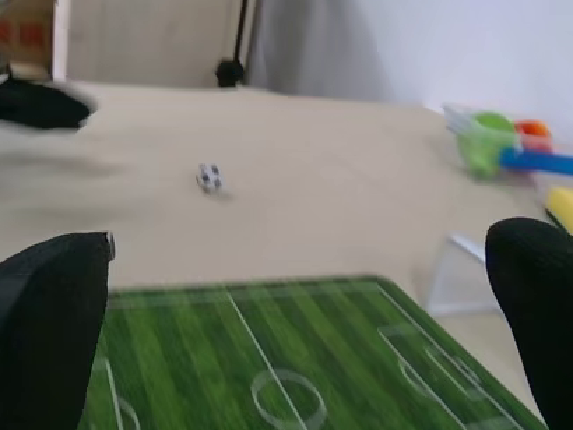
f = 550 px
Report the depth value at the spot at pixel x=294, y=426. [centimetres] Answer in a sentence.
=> It's roughly 23.7 cm from the lens.
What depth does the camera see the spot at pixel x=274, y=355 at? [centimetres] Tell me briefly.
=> Maybe 27.9 cm.
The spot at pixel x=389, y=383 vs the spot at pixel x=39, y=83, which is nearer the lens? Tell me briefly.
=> Should be the spot at pixel x=389, y=383.
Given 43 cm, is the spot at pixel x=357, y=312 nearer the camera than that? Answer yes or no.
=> Yes.
